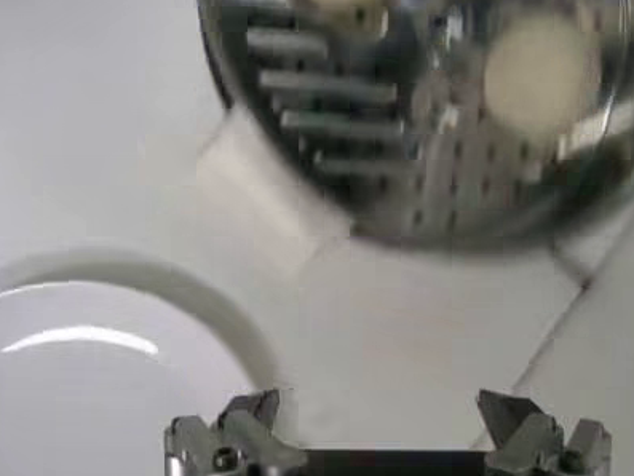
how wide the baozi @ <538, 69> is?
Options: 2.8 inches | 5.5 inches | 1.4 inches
2.8 inches
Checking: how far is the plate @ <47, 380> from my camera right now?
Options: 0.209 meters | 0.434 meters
0.434 meters
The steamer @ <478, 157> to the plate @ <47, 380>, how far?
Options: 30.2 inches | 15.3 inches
15.3 inches
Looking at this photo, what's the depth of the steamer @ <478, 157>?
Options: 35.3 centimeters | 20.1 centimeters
35.3 centimeters
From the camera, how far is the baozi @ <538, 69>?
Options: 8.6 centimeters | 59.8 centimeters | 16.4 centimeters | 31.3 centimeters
31.3 centimeters
